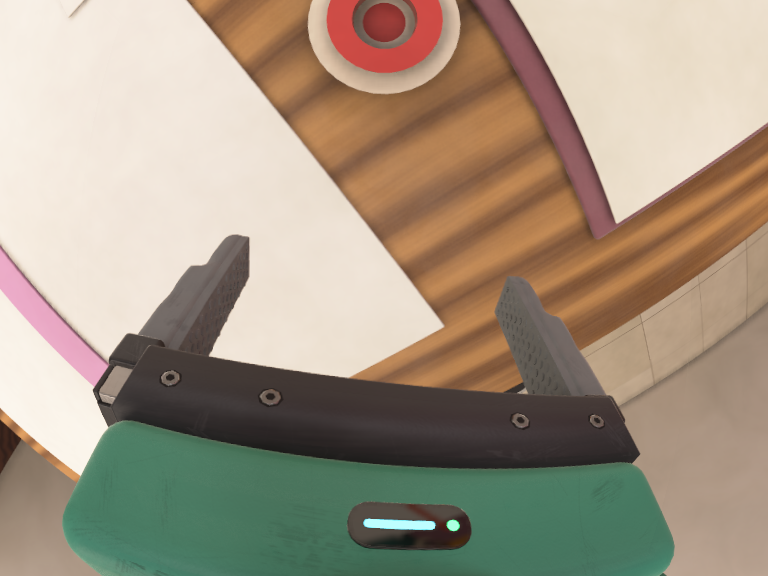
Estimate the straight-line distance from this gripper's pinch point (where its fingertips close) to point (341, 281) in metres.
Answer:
0.150

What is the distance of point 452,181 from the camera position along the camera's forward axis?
273 mm

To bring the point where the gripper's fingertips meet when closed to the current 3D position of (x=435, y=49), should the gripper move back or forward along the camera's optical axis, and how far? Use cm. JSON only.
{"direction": "forward", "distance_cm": 3.6}

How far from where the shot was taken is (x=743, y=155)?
248 millimetres

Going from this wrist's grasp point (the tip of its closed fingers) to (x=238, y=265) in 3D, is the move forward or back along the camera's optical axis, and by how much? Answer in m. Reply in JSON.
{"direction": "back", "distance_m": 0.024}

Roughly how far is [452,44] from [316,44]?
0.265 feet

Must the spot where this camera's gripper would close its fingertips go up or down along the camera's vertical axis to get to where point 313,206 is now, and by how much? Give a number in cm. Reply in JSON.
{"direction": "up", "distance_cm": 5.4}

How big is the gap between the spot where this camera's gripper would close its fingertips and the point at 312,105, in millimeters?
149

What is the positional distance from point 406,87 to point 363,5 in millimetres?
58

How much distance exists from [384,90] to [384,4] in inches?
2.14

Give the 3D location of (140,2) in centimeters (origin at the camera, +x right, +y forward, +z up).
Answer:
(-17.4, 18.8, 20.4)

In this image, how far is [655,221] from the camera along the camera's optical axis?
0.287m

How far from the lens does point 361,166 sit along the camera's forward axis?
0.267 meters

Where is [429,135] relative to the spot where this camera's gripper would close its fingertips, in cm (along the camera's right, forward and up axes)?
(3.4, 9.1, 10.0)

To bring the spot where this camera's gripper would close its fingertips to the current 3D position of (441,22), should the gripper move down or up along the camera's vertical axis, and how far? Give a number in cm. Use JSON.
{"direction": "up", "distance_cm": 14.1}

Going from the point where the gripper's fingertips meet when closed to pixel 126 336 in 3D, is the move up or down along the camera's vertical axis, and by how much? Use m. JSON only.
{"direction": "down", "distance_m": 0.018}

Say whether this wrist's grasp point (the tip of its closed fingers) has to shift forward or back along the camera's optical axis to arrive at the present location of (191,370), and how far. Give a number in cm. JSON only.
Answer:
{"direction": "back", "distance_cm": 9.4}

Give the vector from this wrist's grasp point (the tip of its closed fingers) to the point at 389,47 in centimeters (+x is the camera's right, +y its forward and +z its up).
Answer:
(0.5, 3.6, 13.6)

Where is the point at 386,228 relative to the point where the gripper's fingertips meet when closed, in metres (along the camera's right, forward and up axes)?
(0.004, 0.127, 0.039)

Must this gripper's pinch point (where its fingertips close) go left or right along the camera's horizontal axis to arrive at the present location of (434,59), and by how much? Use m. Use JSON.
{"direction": "right", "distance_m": 0.032}
